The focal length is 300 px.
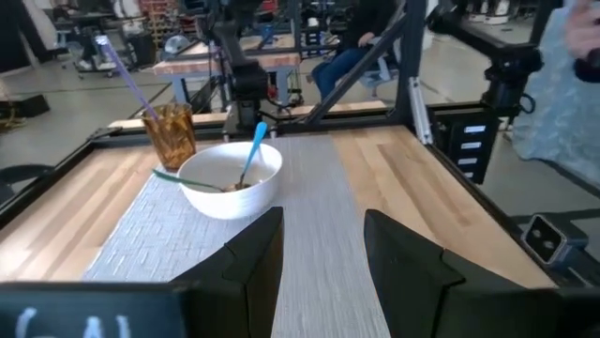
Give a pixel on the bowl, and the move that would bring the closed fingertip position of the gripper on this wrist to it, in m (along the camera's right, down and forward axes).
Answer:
[230,178], offset (-0.134, -0.008, 0.412)

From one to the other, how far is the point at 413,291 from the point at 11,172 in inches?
30.39

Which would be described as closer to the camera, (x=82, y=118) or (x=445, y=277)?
(x=445, y=277)

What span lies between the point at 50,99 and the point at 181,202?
5012 mm

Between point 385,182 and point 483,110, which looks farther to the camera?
point 483,110

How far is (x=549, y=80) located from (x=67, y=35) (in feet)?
18.953

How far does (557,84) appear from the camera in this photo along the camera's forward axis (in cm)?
174.4

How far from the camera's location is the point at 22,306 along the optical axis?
0.035m

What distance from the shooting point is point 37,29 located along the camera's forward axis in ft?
14.309

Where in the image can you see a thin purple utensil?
[127,75]

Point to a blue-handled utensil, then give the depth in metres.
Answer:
(251, 155), 0.510 metres

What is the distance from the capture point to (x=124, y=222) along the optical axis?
482 mm

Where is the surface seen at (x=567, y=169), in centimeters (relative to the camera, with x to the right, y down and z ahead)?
(163.6, -1.7, 185.0)

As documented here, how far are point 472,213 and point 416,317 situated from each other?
1.440 feet

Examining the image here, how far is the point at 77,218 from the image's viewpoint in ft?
1.640

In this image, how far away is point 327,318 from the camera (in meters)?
0.318

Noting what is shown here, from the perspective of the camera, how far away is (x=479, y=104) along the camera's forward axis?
2.502 feet

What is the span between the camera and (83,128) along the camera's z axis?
3169 millimetres

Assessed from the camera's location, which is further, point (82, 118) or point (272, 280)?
point (82, 118)

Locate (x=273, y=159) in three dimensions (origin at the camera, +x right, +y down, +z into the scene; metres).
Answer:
(-0.047, -0.021, 0.491)
